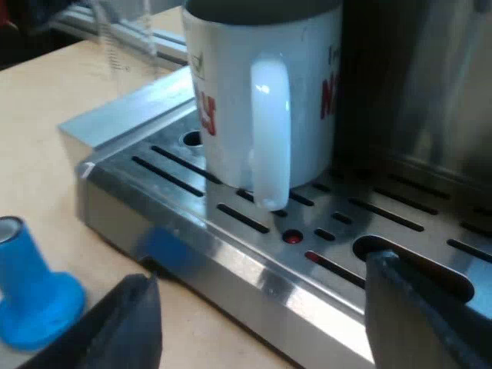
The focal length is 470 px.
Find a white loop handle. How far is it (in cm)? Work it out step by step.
Pixel: (271, 131)
Endpoints: (270, 58), (270, 210)
Apparent size = 210 − 58 = 152 px
Actual size ≈ 6.9 cm
Depth = focal length × actual size / apparent size = 470 × 6.9 / 152 = 21.3 cm
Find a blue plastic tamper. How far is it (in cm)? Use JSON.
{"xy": [31, 292], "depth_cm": 25.2}
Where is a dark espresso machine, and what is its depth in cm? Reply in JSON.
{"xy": [430, 84], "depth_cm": 24.9}
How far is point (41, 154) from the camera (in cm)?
42.5
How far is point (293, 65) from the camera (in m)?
0.221
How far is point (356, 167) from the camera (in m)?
0.281
